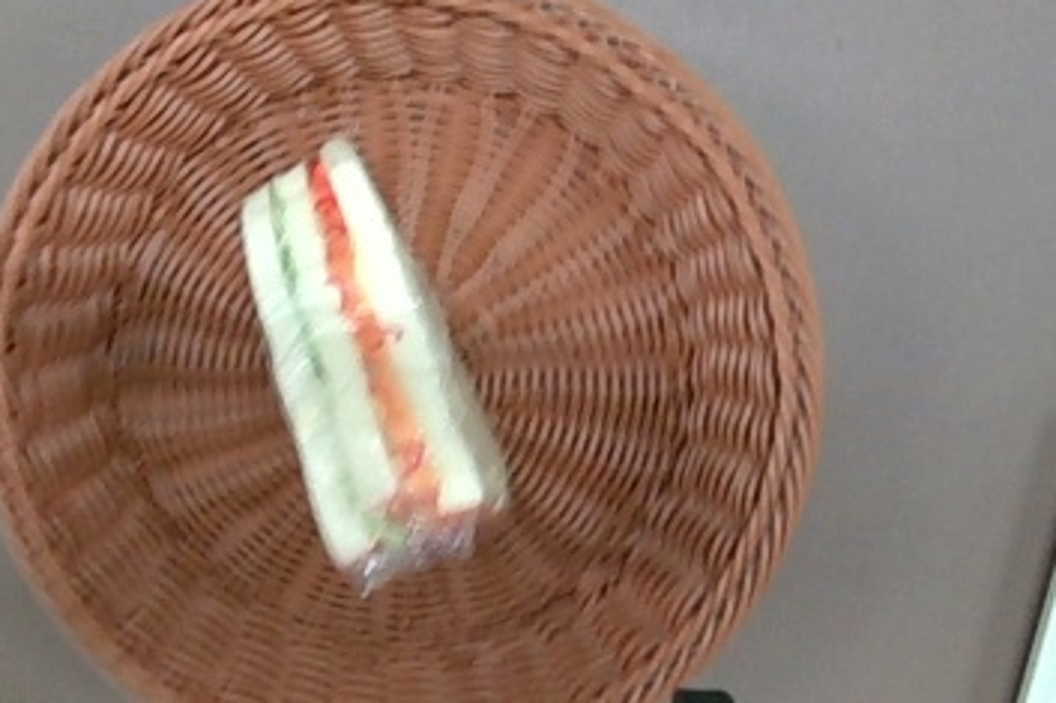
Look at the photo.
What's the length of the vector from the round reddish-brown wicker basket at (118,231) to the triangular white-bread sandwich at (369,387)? About 134 mm apart.
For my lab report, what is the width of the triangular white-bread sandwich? My estimate is 54 mm.
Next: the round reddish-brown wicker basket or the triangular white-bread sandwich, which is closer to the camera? Closer: the triangular white-bread sandwich
